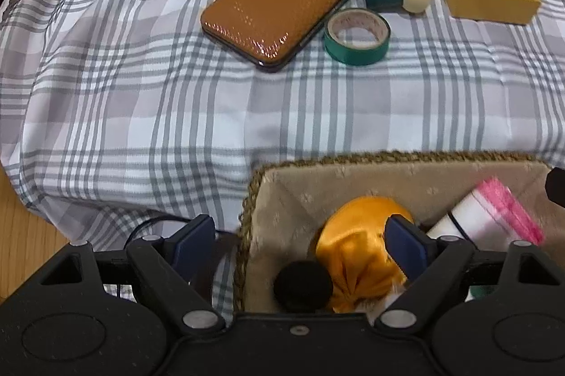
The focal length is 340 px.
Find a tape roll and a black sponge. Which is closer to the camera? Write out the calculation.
Tape roll: at (348, 18), depth ≈ 24.0 cm
Black sponge: at (303, 284), depth ≈ 20.0 cm
Comparison: 20.0 < 24.0
Closer: black sponge
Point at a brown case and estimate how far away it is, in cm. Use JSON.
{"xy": [274, 10], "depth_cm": 23.3}
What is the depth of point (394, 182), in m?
0.219
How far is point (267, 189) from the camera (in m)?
0.206
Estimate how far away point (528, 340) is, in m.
0.045
